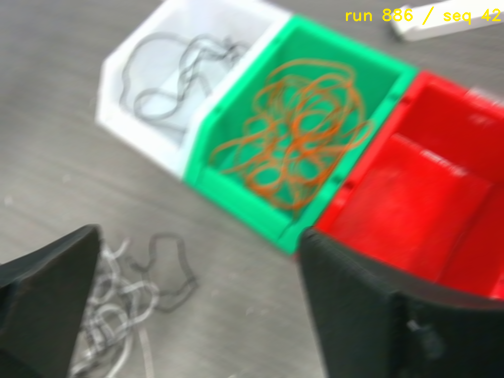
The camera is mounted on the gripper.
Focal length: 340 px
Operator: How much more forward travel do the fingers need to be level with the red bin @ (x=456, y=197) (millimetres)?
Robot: ~115 millimetres
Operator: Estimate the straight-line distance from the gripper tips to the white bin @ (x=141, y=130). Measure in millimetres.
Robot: ~212 millimetres
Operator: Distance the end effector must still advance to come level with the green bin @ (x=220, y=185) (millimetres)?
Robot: ~118 millimetres
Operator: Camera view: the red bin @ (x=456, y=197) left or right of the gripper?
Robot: Right
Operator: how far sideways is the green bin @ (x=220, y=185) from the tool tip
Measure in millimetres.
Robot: Right by 19 millimetres
